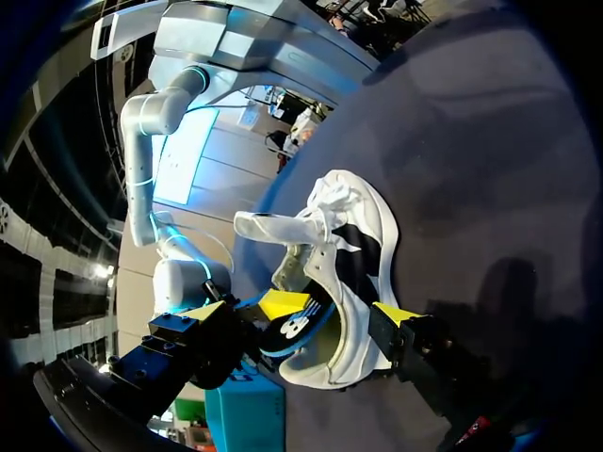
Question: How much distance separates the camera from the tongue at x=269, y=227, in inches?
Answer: 6.7

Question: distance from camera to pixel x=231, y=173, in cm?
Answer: 245.0

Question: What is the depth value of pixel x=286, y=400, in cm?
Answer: 31.2

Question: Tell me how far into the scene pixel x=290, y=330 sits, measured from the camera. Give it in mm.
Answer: 152

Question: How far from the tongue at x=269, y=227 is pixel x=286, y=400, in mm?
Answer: 395

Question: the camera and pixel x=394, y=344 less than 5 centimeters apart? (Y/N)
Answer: N

